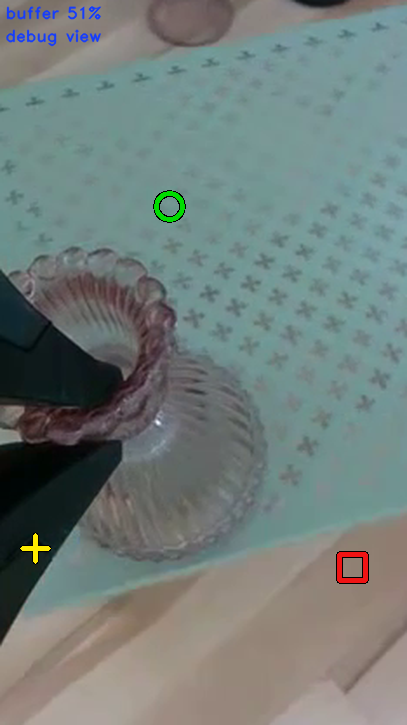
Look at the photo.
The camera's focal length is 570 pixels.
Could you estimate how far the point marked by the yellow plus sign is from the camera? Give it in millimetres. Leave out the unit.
71

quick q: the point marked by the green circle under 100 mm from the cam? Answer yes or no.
No.

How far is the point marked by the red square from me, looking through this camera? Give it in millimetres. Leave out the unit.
301

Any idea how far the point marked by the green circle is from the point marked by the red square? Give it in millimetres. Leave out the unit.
208

